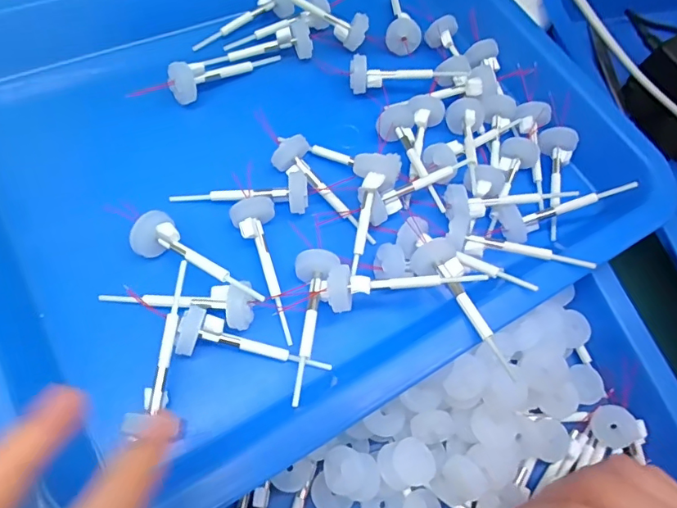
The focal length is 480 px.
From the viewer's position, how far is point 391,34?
0.958 ft

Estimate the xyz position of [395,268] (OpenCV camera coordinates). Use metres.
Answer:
(0.026, 0.007, 0.220)

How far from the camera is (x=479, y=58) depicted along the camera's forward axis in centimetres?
29.4

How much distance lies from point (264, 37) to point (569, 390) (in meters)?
0.263

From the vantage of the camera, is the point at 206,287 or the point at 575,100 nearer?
the point at 206,287

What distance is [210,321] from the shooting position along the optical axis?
0.202 metres

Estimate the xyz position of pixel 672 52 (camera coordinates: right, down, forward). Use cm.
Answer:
(21.7, -13.1, 31.1)

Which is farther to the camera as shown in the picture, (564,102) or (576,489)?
(564,102)

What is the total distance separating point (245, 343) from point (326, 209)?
0.079 metres

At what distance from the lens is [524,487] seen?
0.246 m

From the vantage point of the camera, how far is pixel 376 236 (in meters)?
0.242

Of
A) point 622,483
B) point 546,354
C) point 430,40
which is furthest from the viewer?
point 430,40

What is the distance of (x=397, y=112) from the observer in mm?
263

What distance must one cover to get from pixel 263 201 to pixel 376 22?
16.7 cm

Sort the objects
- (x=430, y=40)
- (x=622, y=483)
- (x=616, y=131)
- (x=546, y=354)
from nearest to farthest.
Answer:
(x=622, y=483), (x=546, y=354), (x=616, y=131), (x=430, y=40)

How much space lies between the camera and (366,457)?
0.752 feet

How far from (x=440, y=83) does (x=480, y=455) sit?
0.678 feet

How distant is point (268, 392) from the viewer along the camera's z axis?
0.672 feet

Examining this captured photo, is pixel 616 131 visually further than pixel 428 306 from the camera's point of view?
Yes

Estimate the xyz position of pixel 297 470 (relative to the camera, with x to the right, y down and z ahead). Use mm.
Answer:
(-20, 105, 234)

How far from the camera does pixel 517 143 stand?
268 millimetres

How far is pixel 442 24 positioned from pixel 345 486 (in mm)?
262

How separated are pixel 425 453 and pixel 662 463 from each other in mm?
126
